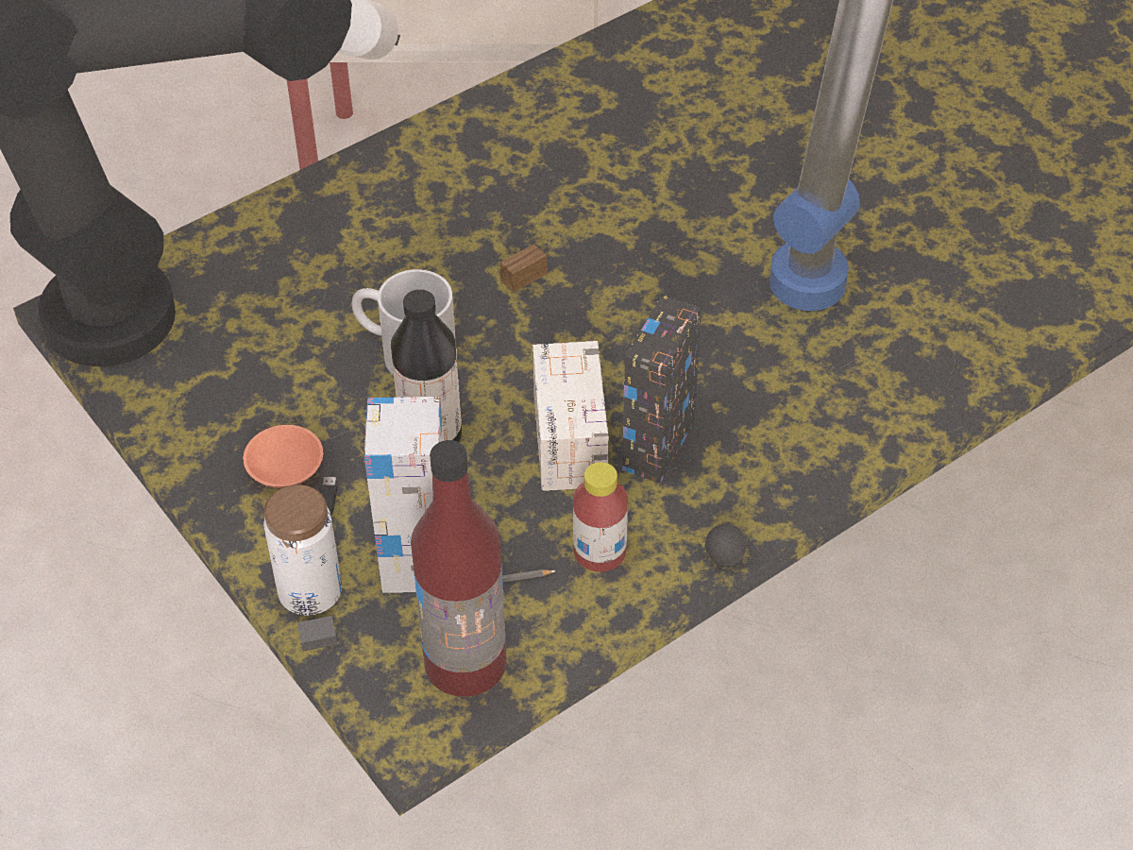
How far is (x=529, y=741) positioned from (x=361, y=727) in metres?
0.72

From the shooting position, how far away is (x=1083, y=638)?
2.56 meters

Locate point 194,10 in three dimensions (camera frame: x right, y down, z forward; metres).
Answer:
(-0.342, -0.380, 1.818)

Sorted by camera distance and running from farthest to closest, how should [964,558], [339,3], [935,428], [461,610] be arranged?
[964,558], [935,428], [339,3], [461,610]

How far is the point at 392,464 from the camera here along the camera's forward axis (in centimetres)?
172.8

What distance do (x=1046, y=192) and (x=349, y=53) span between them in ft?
2.61

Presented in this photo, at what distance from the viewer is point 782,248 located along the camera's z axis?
211.9 cm

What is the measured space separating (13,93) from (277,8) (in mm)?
249

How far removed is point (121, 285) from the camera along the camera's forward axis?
2.00m

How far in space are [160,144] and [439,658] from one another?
5.465 ft

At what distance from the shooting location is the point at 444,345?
1.88 m

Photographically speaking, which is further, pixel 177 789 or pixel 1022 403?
pixel 177 789

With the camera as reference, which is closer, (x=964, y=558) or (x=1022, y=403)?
(x=1022, y=403)

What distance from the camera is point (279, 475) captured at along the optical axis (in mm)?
1963

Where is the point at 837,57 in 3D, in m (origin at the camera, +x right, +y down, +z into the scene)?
(0.255, -0.345, 1.858)

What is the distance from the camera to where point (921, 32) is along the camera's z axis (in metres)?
2.41

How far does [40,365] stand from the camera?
2885mm
